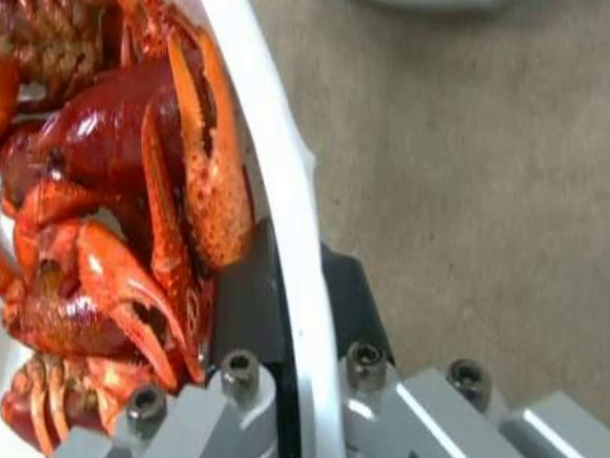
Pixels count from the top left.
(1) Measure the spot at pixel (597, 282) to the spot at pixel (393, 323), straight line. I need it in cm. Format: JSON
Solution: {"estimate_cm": 30.2}
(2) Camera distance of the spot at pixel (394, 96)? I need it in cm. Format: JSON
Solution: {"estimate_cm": 86.7}
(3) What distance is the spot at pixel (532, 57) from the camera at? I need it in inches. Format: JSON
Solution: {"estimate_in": 30.8}
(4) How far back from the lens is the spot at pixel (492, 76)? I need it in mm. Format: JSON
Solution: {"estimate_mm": 806}
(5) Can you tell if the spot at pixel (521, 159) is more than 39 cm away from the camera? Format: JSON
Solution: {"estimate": true}
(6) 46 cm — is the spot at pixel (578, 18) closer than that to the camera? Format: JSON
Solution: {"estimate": false}
